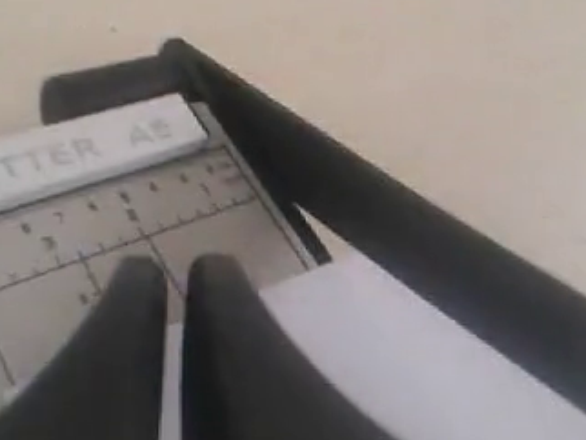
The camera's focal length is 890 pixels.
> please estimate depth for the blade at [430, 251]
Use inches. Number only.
9
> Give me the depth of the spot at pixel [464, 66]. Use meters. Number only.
0.40
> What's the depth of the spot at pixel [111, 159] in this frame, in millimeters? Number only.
235
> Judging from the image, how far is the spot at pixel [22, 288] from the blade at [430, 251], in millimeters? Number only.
100
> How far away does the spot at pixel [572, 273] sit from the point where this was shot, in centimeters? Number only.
35
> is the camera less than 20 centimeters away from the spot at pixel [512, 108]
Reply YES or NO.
NO
